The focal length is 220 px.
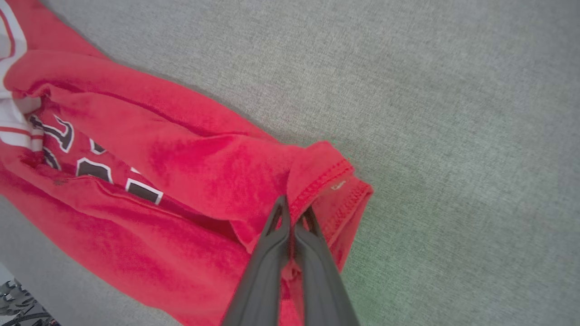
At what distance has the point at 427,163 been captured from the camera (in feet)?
0.432

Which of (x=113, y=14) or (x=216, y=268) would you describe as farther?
(x=113, y=14)

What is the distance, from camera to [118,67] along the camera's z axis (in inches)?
5.92

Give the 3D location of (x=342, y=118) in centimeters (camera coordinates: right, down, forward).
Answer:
(3.3, -2.8, 13.9)

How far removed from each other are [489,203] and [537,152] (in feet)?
0.144

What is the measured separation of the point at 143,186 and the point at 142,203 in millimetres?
11

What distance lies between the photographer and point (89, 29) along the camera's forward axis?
0.175 meters

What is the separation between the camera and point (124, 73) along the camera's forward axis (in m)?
0.148

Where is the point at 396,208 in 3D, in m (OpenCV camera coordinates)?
(0.063, 0.027, 0.131)

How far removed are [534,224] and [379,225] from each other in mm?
89

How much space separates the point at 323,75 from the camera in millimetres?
144

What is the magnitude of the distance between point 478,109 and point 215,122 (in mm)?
161

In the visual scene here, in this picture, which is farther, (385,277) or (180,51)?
(180,51)

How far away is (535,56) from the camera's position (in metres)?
0.133

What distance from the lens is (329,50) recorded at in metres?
0.146

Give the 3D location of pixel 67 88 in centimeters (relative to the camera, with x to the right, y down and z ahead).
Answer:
(-16.3, -5.5, 15.7)

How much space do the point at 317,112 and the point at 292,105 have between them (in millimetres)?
17

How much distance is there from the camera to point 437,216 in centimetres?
12.8

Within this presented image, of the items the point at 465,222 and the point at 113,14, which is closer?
the point at 465,222

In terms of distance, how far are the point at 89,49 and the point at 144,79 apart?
75mm

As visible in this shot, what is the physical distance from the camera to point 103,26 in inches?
6.81
